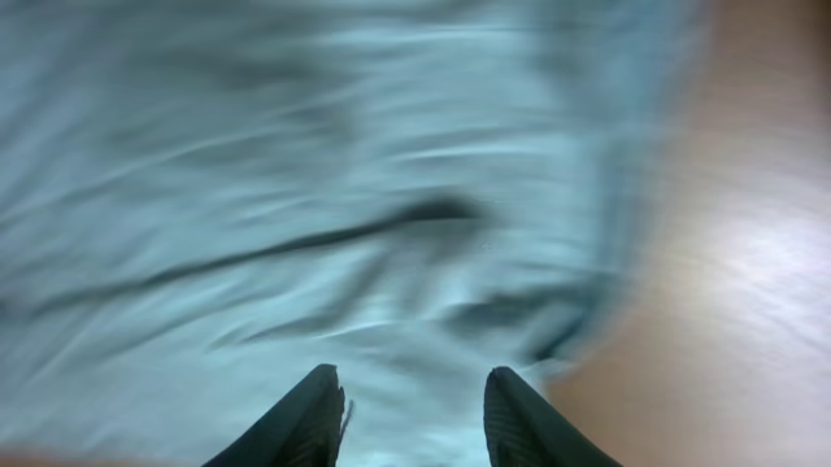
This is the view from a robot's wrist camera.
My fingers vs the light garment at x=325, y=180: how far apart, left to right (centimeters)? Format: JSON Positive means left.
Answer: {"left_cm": 3.7}
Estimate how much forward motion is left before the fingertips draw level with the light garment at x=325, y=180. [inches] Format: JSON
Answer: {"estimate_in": 3.9}
